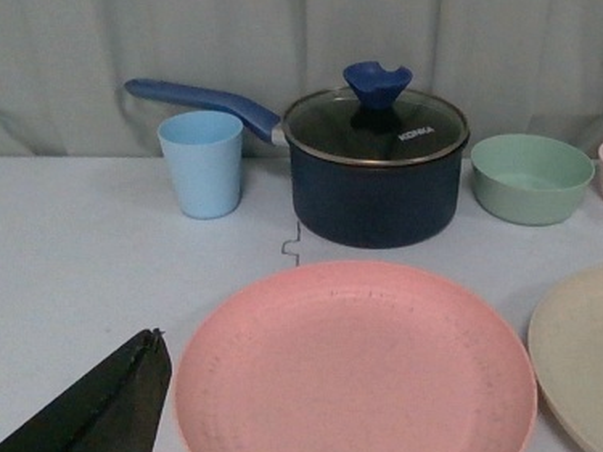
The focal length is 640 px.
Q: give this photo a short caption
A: colorful dishes and a lidded pot on a white table
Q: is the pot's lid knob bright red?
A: no, the knob on the lid is blue.
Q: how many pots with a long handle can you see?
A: just one
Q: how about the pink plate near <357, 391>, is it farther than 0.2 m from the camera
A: yes
